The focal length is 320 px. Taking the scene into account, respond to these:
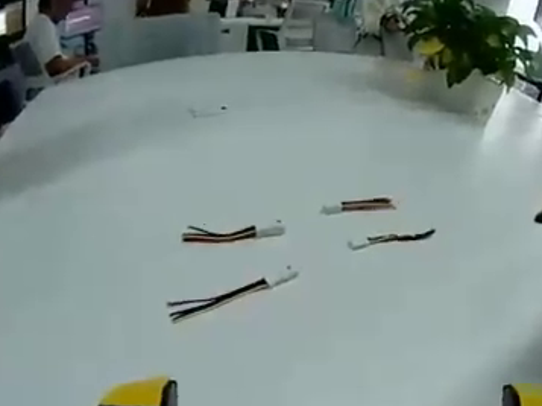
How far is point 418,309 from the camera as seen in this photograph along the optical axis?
216 millimetres

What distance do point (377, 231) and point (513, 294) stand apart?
0.487 feet

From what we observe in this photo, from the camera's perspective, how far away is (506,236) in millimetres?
291

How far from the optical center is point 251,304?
0.731 feet

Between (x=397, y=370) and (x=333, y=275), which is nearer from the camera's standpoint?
(x=397, y=370)

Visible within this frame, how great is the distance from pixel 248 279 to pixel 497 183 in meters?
0.397

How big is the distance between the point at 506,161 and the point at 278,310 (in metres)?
0.516

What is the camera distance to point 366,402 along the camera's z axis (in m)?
0.159

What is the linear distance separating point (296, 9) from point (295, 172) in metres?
2.864

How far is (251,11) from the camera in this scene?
12.761 ft

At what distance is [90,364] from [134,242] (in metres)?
0.120

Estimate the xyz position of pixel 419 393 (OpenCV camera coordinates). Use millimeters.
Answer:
(89, 121, 160)

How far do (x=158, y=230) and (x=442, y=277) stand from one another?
260 mm

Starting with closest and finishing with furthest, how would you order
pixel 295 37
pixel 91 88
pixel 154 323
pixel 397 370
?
pixel 397 370
pixel 154 323
pixel 91 88
pixel 295 37

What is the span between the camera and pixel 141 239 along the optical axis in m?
0.277

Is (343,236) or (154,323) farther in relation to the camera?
(343,236)

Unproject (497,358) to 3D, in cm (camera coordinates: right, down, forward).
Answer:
(16.3, 11.4, 17.2)

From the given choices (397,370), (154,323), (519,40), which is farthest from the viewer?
(519,40)

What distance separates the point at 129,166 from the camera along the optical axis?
384mm

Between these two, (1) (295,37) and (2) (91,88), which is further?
(1) (295,37)

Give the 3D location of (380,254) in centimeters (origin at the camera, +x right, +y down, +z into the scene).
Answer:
(9.5, 4.5, 26.7)

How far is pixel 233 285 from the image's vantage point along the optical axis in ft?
0.780

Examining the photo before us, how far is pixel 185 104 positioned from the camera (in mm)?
576
